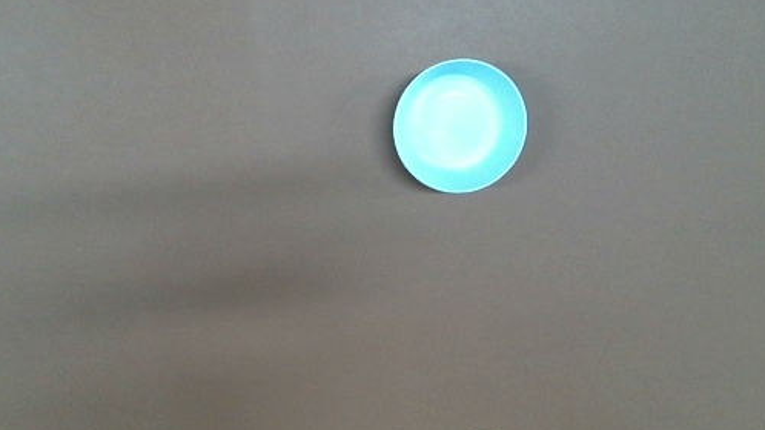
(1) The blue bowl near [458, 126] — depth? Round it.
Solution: 22 in
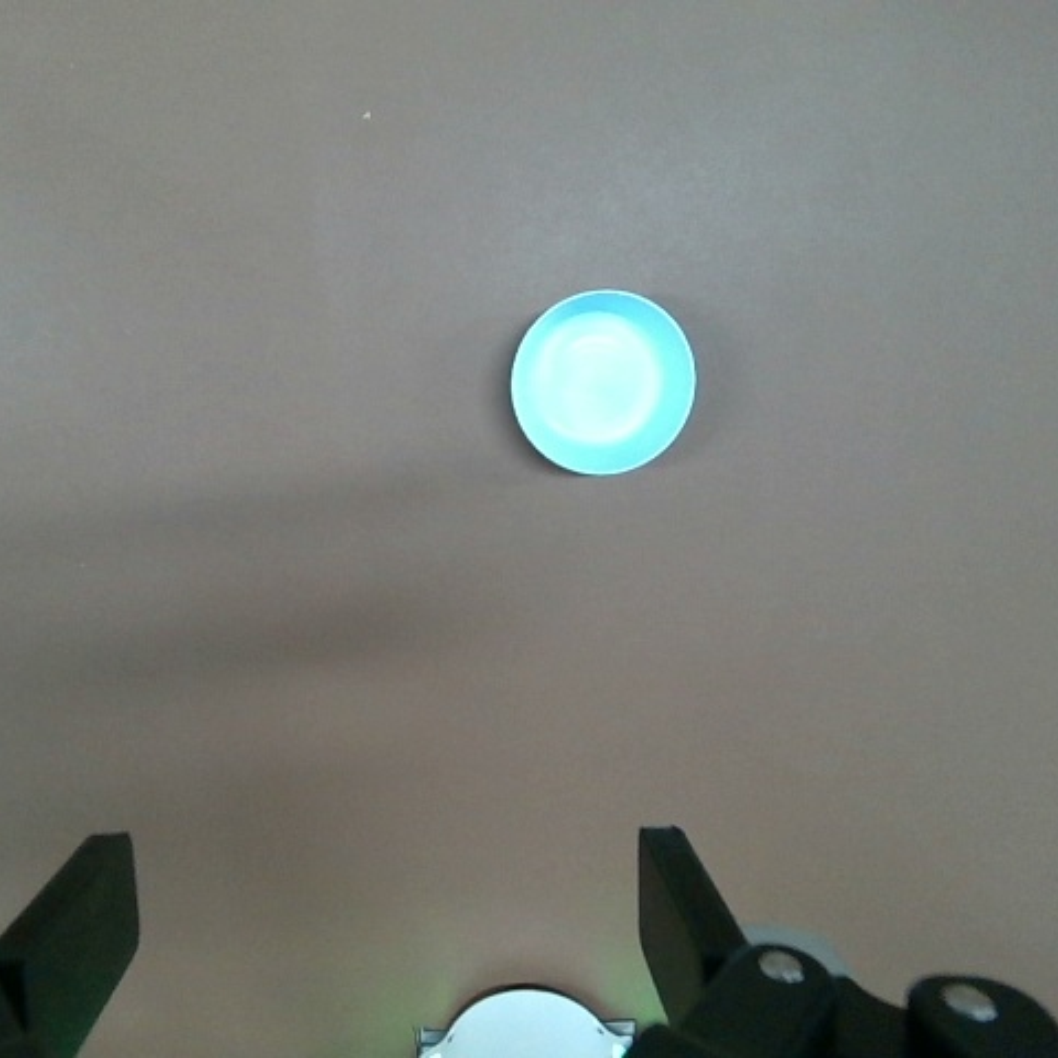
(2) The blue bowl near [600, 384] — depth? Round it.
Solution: 23 in
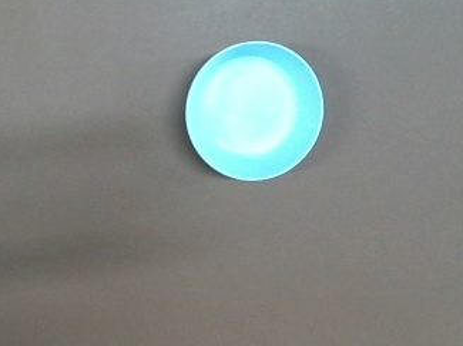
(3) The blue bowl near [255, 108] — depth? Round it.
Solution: 20 in
